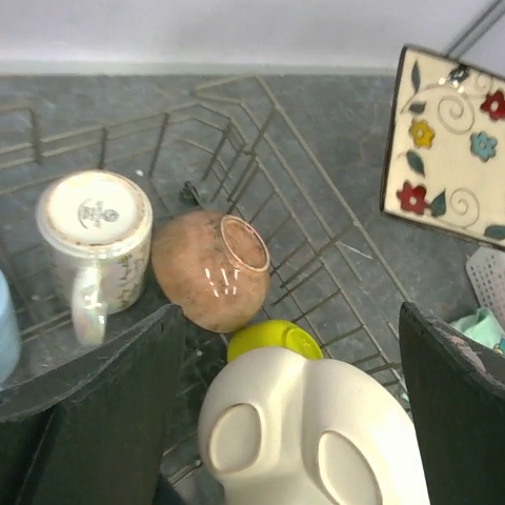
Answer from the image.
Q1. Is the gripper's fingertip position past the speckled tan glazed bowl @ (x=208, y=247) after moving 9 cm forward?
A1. no

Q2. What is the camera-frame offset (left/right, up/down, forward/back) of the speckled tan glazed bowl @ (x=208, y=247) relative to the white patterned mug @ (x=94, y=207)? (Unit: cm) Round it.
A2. right 8 cm, then down 3 cm, then forward 5 cm

